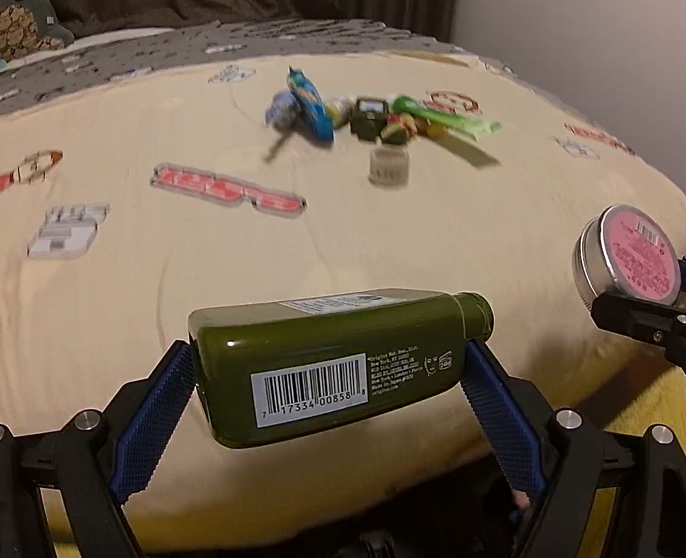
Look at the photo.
### What distance separates the small pale jar near <389, 165> from the small dark green box near <368, 116> (cm)? Use a full sentence.
The small pale jar near <389, 165> and the small dark green box near <368, 116> are 10.8 cm apart.

### Can you tell how far the small dark green box near <368, 116> is from the camera (cm)? Use a full sentence.
The distance between the lens and the small dark green box near <368, 116> is 36.5 cm.

### Work out how far the small pale jar near <389, 165> is from the camera's viewpoint. (in cm) Use a full sentence.
Relative to the camera, the small pale jar near <389, 165> sits at a depth of 29.2 cm.

### Let me check the distance from the light green tube near <456, 122> to the dark green bottle near <335, 369>. (in cm) Use a full sentence.
The light green tube near <456, 122> and the dark green bottle near <335, 369> are 34.6 cm apart.

### distance camera the bed near <29, 339>
(in cm) Use a full sentence.
The bed near <29, 339> is at a depth of 16.2 cm.

### The light green tube near <456, 122>: how much farther than the dark green bottle near <335, 369> (cm)? Use a full sentence.
Relative to the camera, the light green tube near <456, 122> is deeper than the dark green bottle near <335, 369> by 26.5 cm.

### Distance, the bed near <29, 339> to the blue wrapper near <311, 107> (cm)? Use a full sentence.
The straight-line distance between the bed near <29, 339> and the blue wrapper near <311, 107> is 31.0 cm.

